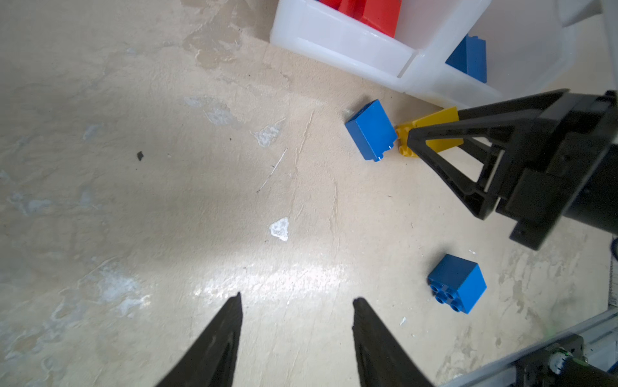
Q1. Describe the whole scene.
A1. A worn, beige surface fills most of the view, with two blue toy bricks lying on it and a yellow one by a black gripper at the right. A white divided container at the top holds red and blue bricks. Two dark gripper fingers reach in from the bottom edge.

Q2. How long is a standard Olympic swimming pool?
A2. 50 metres

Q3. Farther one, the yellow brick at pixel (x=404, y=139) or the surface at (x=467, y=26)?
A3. yellow brick at pixel (x=404, y=139)

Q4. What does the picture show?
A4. A black robotic gripper is at a yellow toy brick, near blue bricks and a white container on a worn surface.

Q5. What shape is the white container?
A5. Roughly rectangular

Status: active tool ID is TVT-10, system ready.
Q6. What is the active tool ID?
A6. TVT-10

